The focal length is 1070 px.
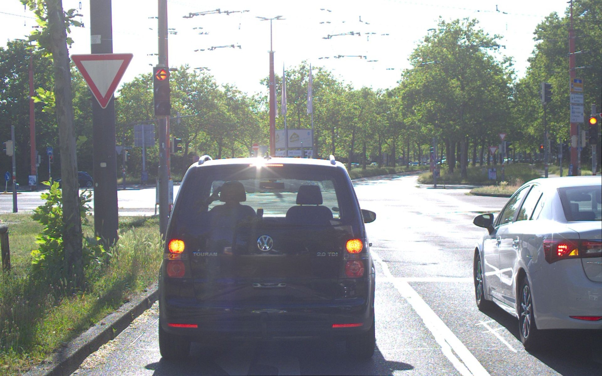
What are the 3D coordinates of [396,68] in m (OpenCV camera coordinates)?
(3.70, -4.35, 40.68)

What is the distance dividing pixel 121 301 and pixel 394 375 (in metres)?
4.01

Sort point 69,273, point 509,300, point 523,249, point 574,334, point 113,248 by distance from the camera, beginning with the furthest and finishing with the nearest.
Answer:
point 113,248, point 69,273, point 509,300, point 523,249, point 574,334

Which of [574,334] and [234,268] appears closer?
[234,268]

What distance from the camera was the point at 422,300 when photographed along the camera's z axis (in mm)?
12652

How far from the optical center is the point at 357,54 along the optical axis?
3665 cm

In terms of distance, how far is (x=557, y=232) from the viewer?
8602 millimetres

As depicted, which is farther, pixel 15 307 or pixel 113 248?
pixel 113 248

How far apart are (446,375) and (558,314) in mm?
1104

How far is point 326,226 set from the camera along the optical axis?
26.5 ft

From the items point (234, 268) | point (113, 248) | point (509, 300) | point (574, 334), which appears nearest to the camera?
point (234, 268)

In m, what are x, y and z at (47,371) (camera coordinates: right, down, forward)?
(-1.78, 1.31, 7.59)

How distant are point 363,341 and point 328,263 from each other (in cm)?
74

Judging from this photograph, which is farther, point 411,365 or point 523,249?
point 523,249

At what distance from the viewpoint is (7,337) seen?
8509 millimetres

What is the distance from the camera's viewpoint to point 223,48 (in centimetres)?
3315

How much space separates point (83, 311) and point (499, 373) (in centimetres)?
412

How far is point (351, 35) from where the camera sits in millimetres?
30405

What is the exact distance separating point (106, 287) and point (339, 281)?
5052mm

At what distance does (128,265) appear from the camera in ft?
45.2

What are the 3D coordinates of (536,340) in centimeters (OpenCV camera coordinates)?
(199, 130, 902)

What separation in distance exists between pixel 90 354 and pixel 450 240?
54.9 feet

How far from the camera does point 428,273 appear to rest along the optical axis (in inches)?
634
